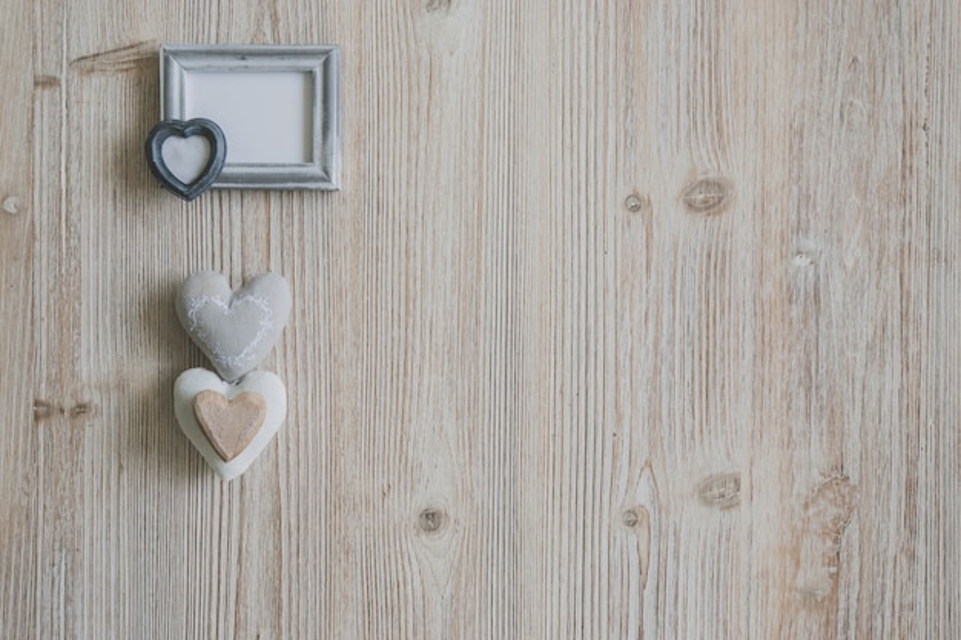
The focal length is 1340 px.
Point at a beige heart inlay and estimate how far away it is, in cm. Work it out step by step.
Location: (229, 419)
Opposite edges: (194, 413), (261, 425)
Size in pixels = sqrt((261 - 194)^2 + (425 - 413)^2) = 68 px
Actual size ≈ 5.3 cm
Depth = focal length * actual size / size in pixels = 1340 * 5.3 / 68 = 104.4 cm
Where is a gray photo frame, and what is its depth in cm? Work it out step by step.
Location: (261, 109)
Opposite edges: (160, 54), (340, 152)
Size in pixels = sqrt((340 - 160)^2 + (152 - 54)^2) = 205 px
Actual size ≈ 16.3 cm
Depth = focal length * actual size / size in pixels = 1340 * 16.3 / 205 = 106.5 cm
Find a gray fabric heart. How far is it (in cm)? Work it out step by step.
Location: (234, 318)
Opposite edges: (177, 312), (284, 324)
Size in pixels = sqrt((284 - 177)^2 + (324 - 312)^2) = 108 px
Actual size ≈ 8.5 cm
Depth = focal length * actual size / size in pixels = 1340 * 8.5 / 108 = 105.5 cm
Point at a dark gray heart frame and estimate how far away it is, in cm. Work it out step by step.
Location: (186, 132)
Opposite edges: (148, 160), (226, 148)
Size in pixels = sqrt((226 - 148)^2 + (160 - 148)^2) = 79 px
Actual size ≈ 6.2 cm
Depth = focal length * actual size / size in pixels = 1340 * 6.2 / 79 = 105.2 cm
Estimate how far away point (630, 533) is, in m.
1.085
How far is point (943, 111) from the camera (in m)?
1.088
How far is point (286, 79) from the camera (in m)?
1.068
